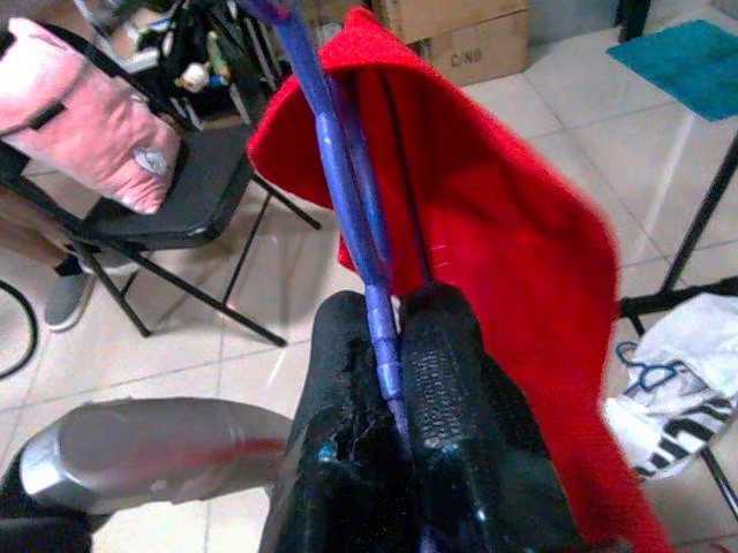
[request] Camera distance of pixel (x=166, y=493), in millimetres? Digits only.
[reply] 402
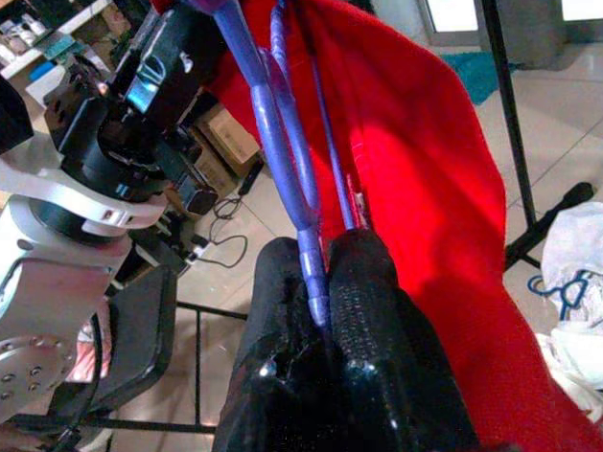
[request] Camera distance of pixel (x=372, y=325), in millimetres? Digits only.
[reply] 61
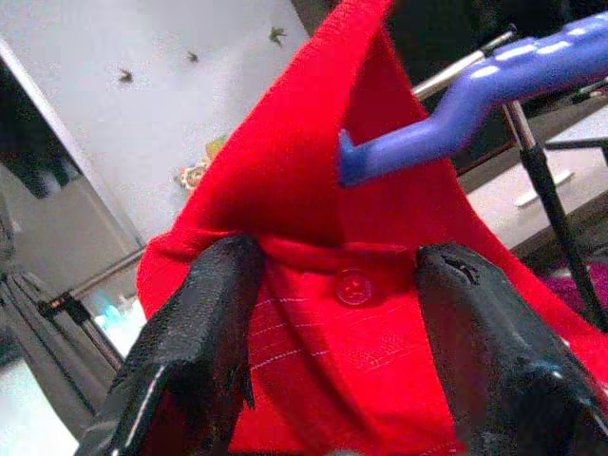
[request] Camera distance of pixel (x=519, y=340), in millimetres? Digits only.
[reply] 60
